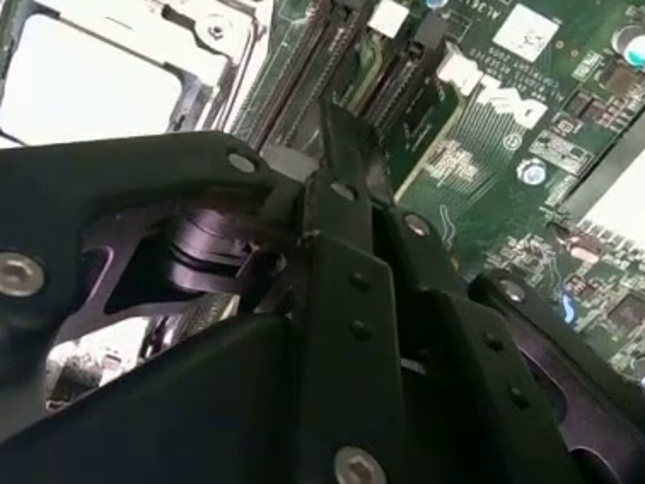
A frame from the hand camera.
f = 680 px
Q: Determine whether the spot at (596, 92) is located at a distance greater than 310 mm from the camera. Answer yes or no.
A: no
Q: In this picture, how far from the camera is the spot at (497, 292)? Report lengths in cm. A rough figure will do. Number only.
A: 12
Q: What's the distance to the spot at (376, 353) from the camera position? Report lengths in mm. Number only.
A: 83
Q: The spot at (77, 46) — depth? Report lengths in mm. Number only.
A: 167
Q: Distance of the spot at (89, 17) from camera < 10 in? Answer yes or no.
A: yes
